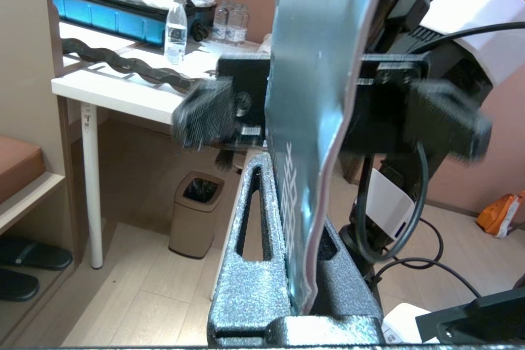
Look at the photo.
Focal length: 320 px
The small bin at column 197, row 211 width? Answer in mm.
That'd be about 177 millimetres.
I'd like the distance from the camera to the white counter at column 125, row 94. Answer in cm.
It's about 79.4 centimetres away.
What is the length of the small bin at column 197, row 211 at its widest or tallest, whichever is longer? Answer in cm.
Roughly 35.7 centimetres at its longest.
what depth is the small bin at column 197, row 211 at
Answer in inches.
The depth is 47.2 inches.
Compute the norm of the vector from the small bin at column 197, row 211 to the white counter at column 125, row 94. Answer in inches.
roughly 21.1 inches
